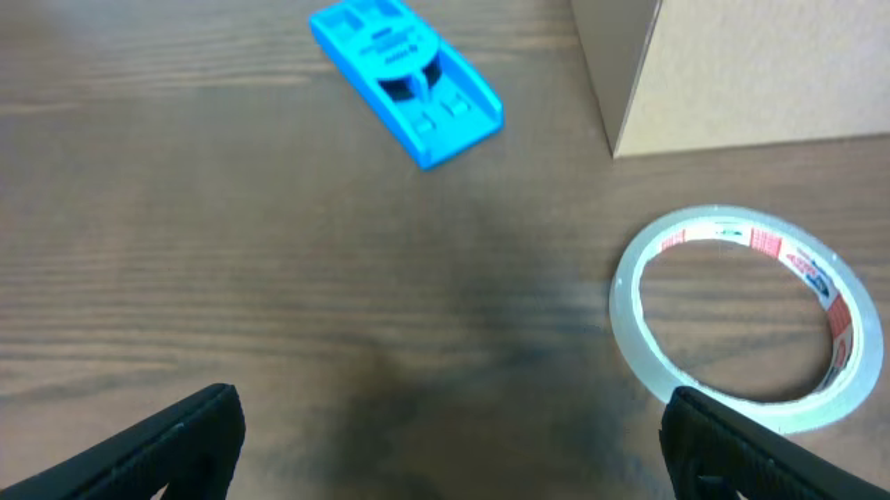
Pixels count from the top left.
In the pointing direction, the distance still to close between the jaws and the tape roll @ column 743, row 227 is 10.7 cm.
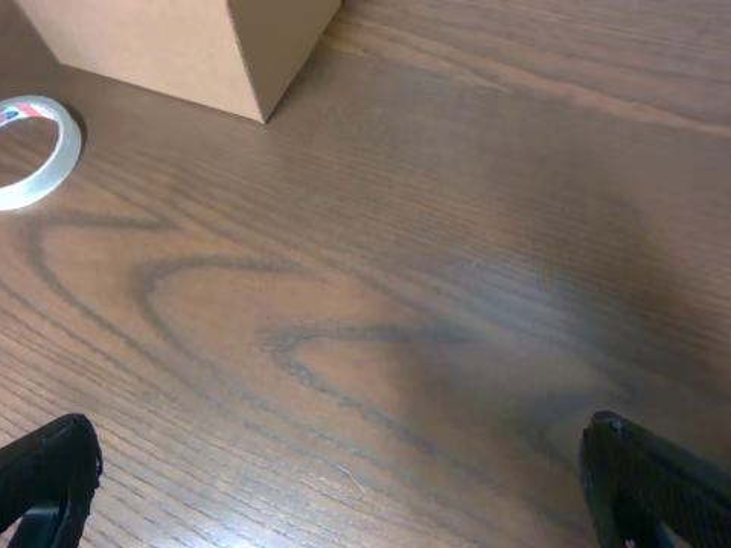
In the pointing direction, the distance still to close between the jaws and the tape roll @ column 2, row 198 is 24.9 cm.
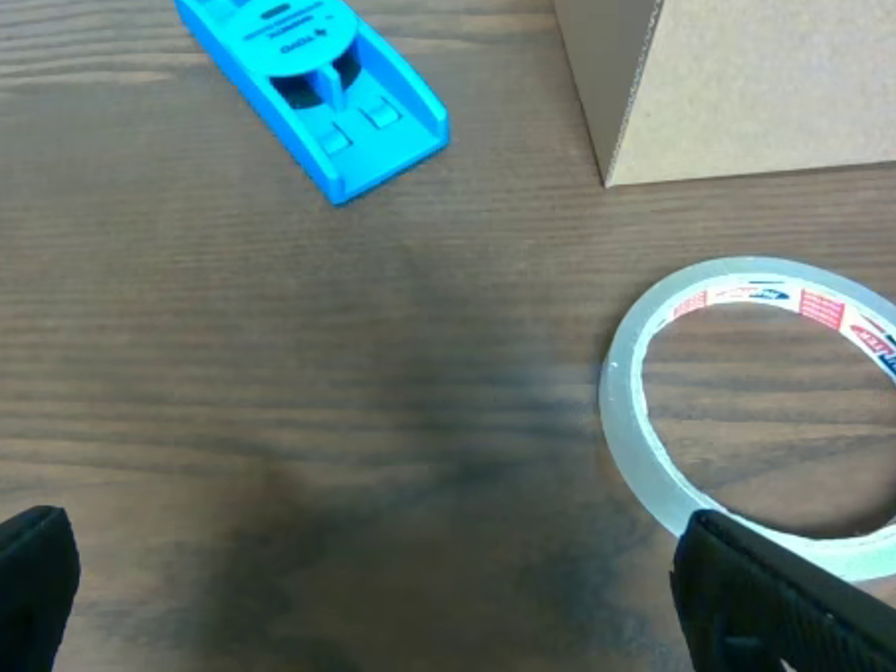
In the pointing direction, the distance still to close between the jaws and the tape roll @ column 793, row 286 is 10.6 cm.
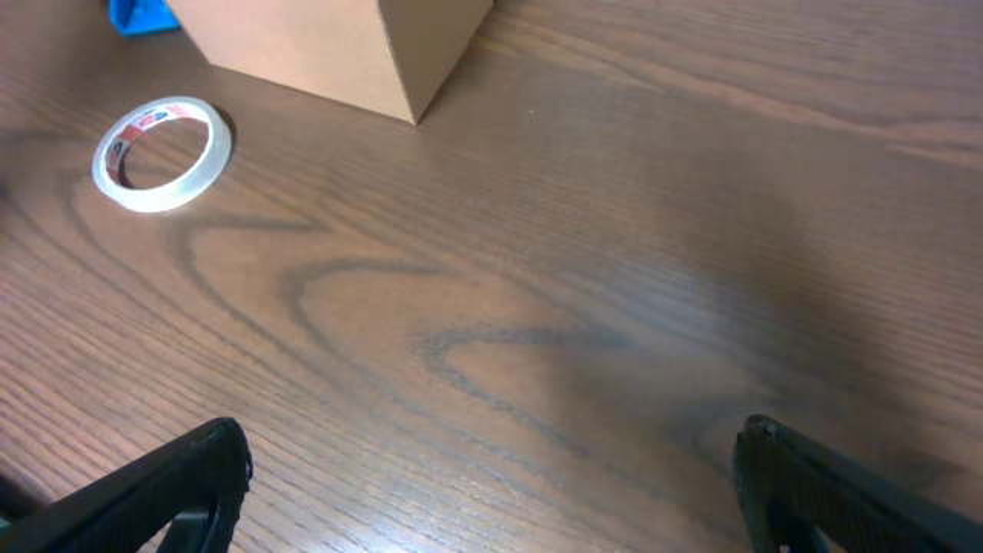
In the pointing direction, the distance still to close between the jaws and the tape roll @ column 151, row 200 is 24.8 cm.
